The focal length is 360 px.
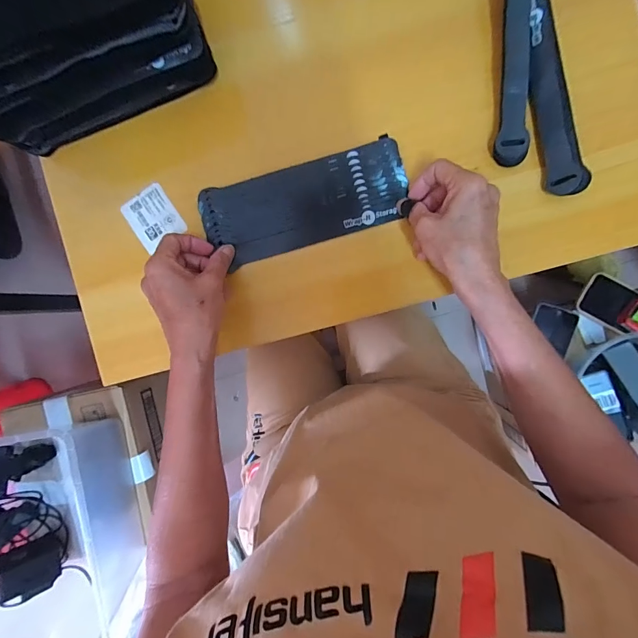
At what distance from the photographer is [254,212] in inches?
14.25

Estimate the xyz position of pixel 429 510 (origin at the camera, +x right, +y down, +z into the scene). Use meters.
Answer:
(0.066, 0.115, 0.220)

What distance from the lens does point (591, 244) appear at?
343 mm

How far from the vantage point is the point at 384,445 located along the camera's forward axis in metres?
0.30

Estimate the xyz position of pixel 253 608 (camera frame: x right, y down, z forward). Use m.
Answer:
(-0.035, 0.156, 0.197)

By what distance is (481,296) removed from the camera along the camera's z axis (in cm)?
28.0

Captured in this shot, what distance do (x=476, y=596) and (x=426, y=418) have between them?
0.16 m

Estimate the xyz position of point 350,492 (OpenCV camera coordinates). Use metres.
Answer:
(0.022, 0.120, 0.253)

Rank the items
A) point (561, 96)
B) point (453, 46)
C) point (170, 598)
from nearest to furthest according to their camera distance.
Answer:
point (170, 598) → point (561, 96) → point (453, 46)

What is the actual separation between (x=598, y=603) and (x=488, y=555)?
0.04m

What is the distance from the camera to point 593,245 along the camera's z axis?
342 millimetres

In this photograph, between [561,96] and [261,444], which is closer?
[561,96]

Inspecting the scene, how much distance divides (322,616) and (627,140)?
17.79 inches

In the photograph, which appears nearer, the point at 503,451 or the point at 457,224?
the point at 457,224

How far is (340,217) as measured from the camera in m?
0.36

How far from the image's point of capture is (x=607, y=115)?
0.34m

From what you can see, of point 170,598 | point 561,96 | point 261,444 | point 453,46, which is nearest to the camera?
point 170,598

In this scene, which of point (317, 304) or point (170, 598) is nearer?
point (170, 598)

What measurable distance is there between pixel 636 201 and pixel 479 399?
0.25 metres

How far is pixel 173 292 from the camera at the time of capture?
11.88 inches

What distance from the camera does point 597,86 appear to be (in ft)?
1.11

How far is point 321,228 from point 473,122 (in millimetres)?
178

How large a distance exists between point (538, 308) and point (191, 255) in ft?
1.99
